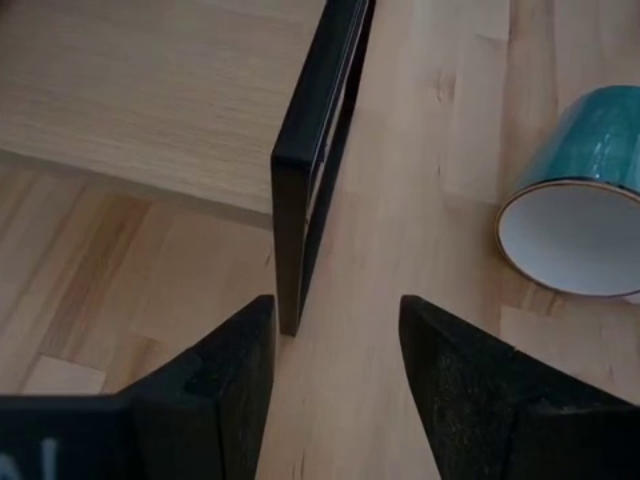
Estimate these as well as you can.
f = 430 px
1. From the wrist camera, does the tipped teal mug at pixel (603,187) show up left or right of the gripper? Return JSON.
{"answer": "right"}
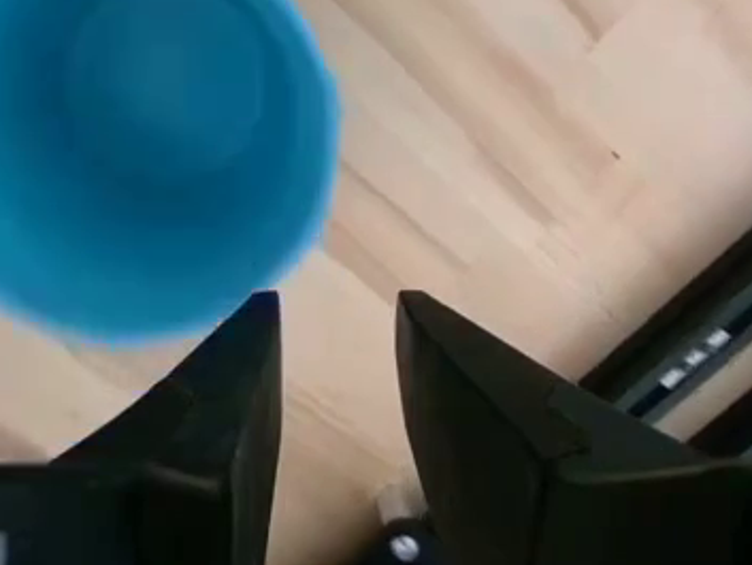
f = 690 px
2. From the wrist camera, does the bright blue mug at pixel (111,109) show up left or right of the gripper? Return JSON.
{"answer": "left"}
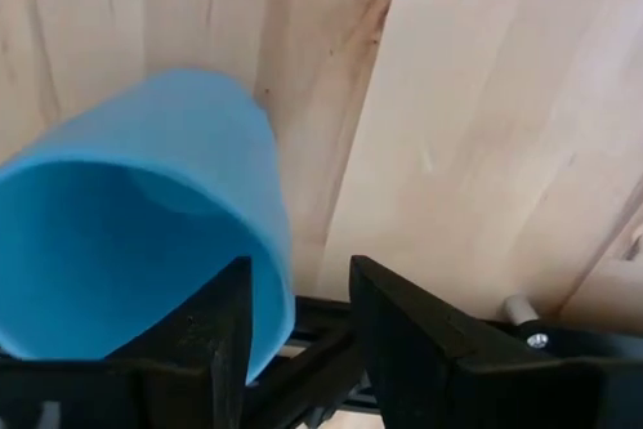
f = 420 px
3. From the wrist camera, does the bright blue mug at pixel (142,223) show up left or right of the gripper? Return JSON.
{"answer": "left"}
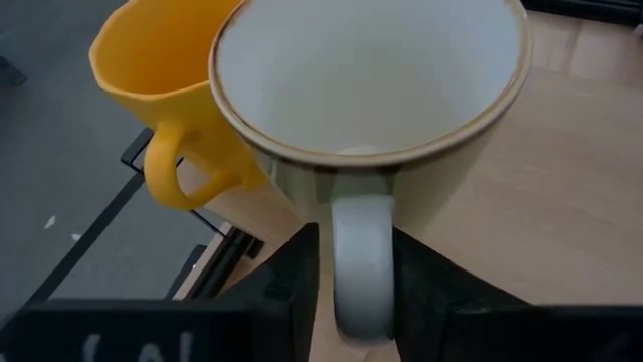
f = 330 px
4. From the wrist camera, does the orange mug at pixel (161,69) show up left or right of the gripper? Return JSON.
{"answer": "left"}
